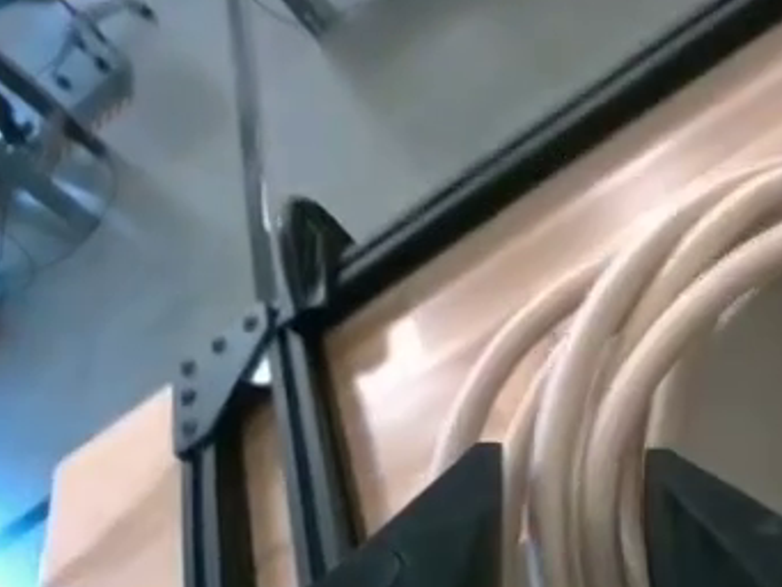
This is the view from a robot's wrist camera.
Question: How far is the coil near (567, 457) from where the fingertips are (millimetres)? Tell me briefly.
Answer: approx 6 millimetres

